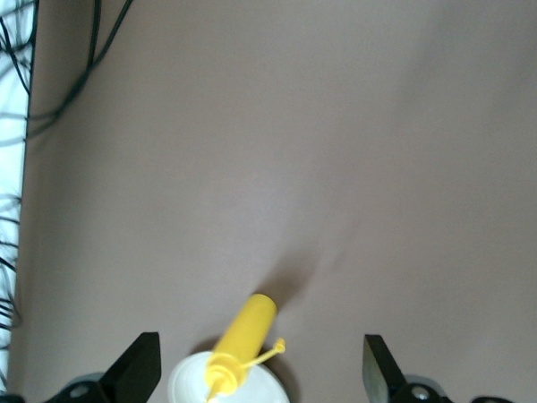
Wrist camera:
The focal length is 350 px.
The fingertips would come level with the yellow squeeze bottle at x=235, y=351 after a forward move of 20.9 cm.
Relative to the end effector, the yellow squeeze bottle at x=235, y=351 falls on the left.
